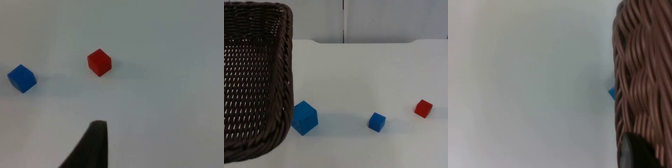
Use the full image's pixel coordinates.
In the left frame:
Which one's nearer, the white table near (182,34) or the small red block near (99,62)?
small red block

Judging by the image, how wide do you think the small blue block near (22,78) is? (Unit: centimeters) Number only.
4.0

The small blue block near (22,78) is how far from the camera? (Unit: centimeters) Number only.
46.8

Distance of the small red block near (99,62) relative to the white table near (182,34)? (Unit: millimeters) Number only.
177

